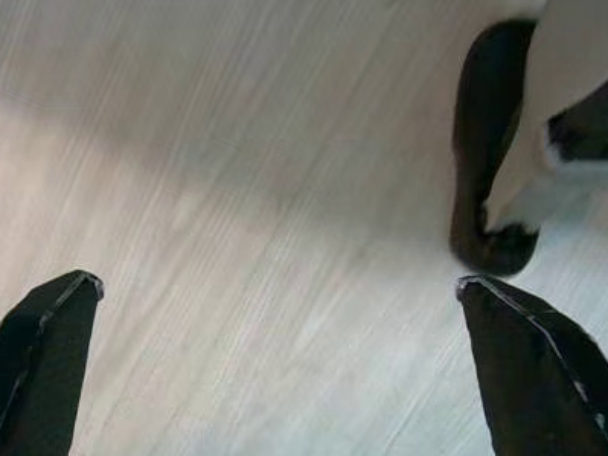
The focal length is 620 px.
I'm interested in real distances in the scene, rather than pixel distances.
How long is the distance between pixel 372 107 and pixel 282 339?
216 millimetres

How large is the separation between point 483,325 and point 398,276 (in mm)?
434

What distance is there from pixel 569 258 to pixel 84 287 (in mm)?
488

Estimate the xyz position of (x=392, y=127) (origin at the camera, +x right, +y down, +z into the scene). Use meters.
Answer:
(0.070, -0.082, 0.511)

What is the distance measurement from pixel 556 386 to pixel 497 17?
452 millimetres

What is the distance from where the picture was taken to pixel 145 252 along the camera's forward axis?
0.54m

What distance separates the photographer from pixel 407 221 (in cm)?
52.8

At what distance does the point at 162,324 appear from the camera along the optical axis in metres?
0.56

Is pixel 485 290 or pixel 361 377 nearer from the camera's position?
pixel 485 290

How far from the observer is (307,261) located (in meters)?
0.54

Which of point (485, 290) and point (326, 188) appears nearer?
point (485, 290)

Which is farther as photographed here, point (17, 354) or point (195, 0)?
point (195, 0)

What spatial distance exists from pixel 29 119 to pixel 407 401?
415 mm

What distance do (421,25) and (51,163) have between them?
33.0 cm

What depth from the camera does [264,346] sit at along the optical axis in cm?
56.0

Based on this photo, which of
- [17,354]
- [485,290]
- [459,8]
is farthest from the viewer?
[459,8]

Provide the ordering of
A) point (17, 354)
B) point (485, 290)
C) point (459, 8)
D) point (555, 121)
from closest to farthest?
point (17, 354) → point (485, 290) → point (555, 121) → point (459, 8)

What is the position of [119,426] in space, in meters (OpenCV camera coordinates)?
(-0.177, 0.190, 0.587)

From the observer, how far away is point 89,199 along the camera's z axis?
1.736ft

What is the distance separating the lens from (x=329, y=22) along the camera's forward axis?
49.4 centimetres

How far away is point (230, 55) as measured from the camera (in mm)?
501

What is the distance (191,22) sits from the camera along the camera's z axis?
49.5 cm

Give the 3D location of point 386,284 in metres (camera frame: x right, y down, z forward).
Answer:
(0.069, 0.048, 0.541)
